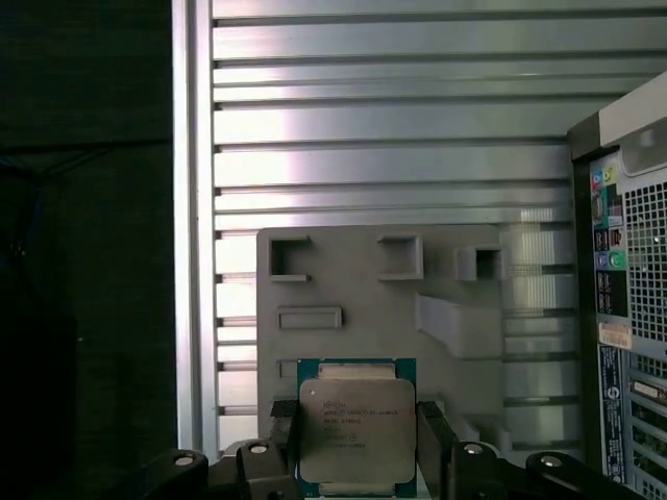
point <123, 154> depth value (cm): 121.6
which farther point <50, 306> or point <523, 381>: point <50, 306>
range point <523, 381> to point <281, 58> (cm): 37.1
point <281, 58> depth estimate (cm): 38.5
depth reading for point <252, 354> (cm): 37.4
